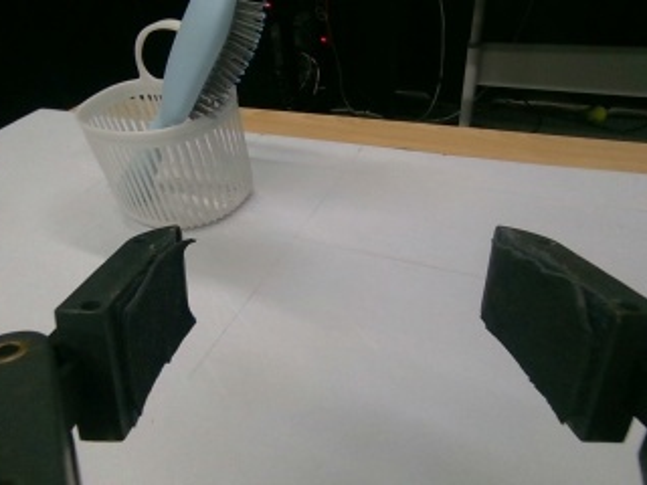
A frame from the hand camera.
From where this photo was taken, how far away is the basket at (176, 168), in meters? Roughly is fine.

About 0.32 m

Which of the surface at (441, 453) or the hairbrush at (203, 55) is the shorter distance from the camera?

The surface at (441, 453)

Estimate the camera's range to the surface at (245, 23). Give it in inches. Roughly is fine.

About 10 in

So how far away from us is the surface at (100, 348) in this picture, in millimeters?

About 65 mm

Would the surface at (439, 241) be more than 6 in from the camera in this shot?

Yes

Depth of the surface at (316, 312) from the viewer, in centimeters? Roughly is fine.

About 28 cm

